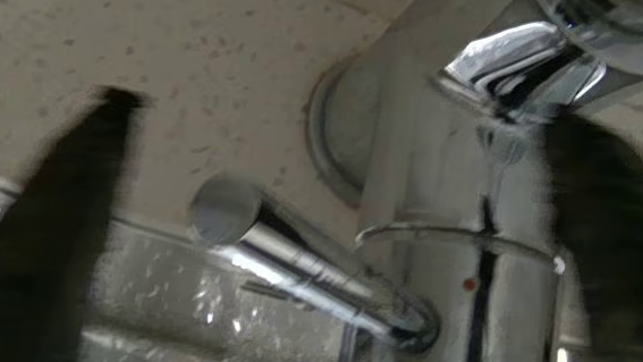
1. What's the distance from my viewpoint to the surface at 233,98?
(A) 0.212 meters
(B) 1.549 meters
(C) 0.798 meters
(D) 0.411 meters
A
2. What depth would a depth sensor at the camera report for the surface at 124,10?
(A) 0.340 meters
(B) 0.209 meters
B
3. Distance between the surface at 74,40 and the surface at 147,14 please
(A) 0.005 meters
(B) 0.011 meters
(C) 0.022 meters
C
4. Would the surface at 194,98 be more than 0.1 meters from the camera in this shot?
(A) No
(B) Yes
B
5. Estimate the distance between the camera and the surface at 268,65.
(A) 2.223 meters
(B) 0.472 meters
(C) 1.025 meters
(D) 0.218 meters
D
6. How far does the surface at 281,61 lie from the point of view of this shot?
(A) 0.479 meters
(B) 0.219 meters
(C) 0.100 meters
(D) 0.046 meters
B
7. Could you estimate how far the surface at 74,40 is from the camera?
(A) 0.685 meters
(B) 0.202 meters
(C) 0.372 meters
B
